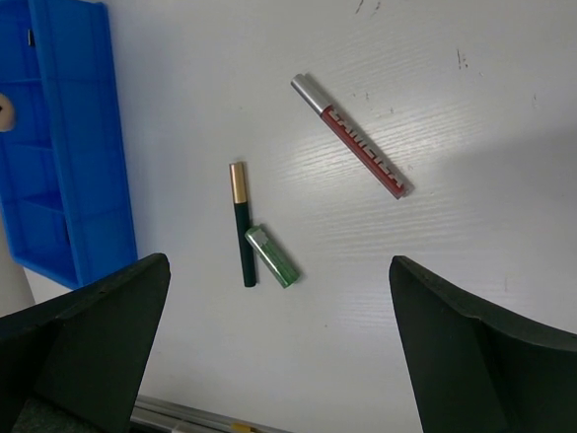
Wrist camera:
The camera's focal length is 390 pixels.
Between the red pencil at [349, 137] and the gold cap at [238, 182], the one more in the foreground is the red pencil.
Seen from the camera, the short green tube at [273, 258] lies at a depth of 37.8 cm.
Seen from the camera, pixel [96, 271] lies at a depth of 48.5 cm.
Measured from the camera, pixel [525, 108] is 24.4 cm away.
